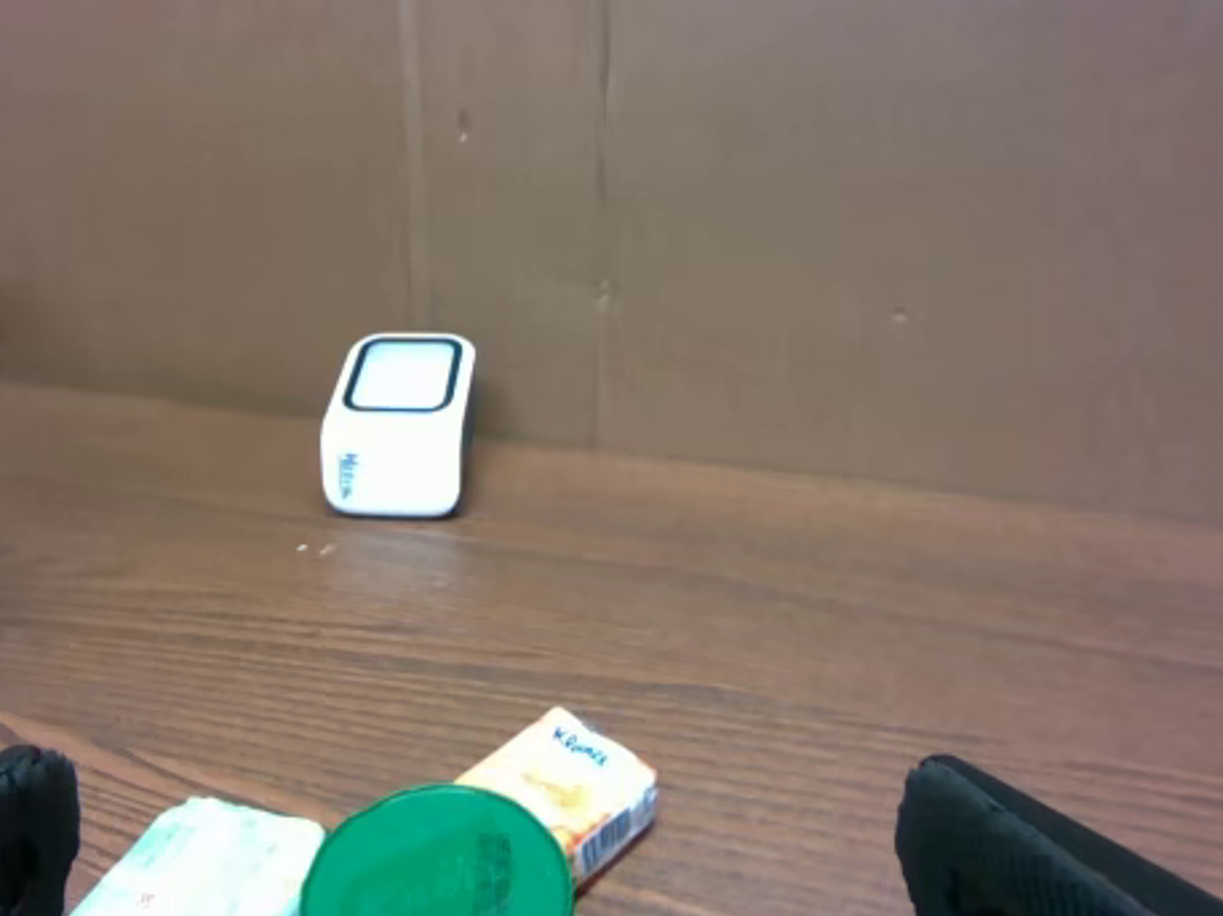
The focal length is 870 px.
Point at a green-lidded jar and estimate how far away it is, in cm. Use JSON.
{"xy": [439, 885], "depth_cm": 20.6}
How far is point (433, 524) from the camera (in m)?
0.55
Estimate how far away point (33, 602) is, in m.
0.48
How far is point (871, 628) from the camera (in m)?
0.44
